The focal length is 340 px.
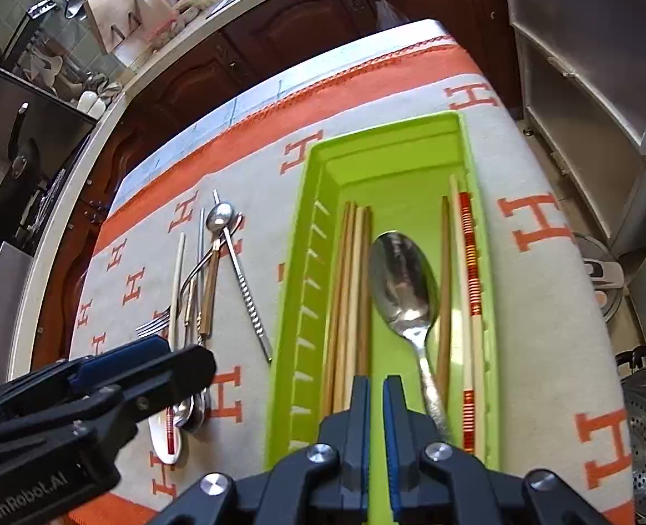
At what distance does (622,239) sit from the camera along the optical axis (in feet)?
1.724

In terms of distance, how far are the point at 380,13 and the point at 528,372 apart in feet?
2.920

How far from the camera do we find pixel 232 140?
419 mm

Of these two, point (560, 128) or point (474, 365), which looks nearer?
point (474, 365)

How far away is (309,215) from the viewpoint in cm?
23.2

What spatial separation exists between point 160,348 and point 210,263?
0.158 meters

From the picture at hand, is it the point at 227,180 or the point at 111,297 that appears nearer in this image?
the point at 227,180

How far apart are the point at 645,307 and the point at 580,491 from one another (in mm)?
661

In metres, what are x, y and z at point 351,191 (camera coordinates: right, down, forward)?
(0.022, -0.057, 0.268)

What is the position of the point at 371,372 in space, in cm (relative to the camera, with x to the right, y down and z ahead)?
(2.8, 6.6, 19.4)

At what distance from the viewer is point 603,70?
1.227 feet

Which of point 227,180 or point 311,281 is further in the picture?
point 227,180

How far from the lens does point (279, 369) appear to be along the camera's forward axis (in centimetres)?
17.6

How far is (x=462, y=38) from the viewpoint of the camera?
0.748 metres

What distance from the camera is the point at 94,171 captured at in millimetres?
676

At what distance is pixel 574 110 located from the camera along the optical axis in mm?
573

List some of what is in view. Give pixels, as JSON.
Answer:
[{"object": "tray", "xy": [474, 226]}]

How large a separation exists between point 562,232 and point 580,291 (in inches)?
1.65
